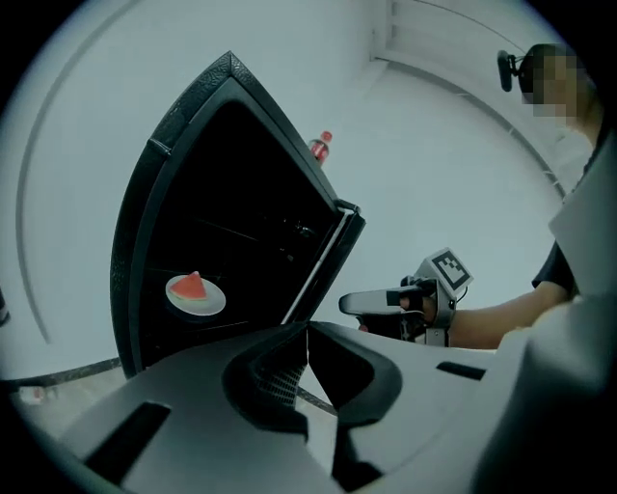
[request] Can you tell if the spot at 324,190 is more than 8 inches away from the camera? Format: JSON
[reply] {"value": true}
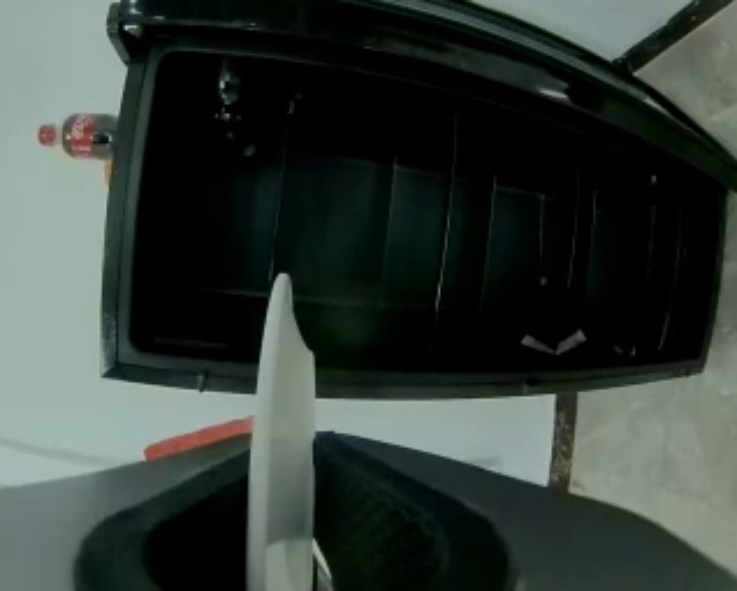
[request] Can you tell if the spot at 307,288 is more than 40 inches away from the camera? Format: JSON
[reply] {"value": false}
